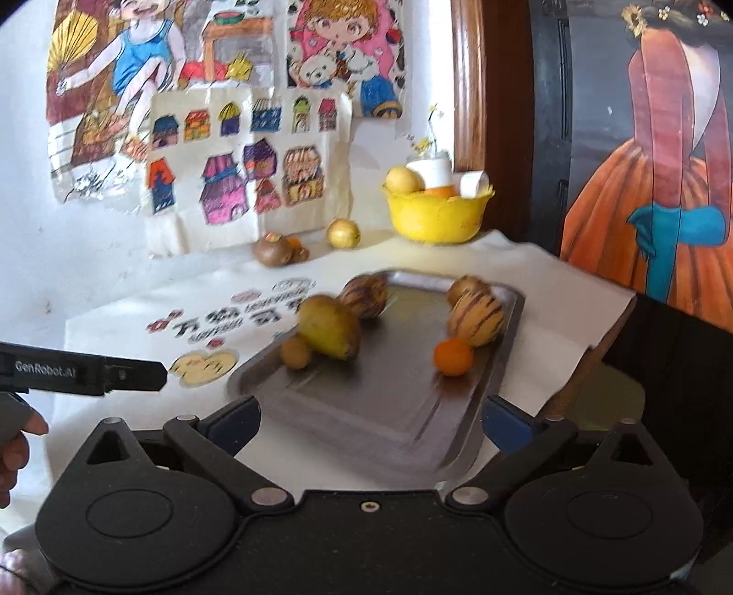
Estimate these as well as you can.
> Is the small brown fruit located at [296, 353] further away from the camera than the yellow fruit located at [344, 234]?
no
> At what distance from the camera does the metal tray located at [390, 412] appear? No need to be exact.
25 cm
> Does the yellow bowl located at [433, 218] appear deeper in the image than the spot at pixel [229, 121]?
yes
> Would the spot at pixel [498, 178] be farther from the viewpoint than the yellow-green mango located at [328, 326]?
yes
> Distance from the small brown fruit located at [296, 353] to the yellow fruit located at [344, 234]? No need to be exact.
32 cm
